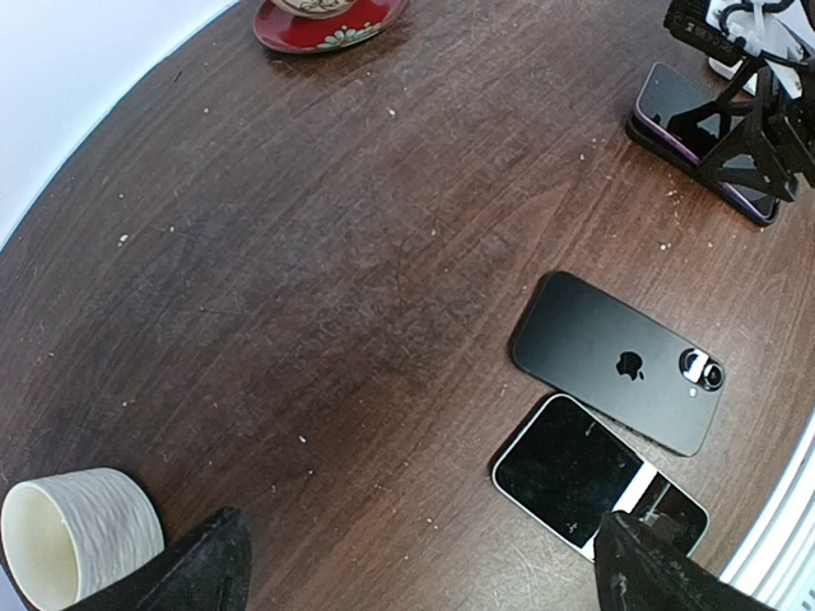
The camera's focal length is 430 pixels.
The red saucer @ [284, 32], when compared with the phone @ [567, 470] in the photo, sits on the left.
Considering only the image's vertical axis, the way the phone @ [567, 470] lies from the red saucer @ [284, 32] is down.
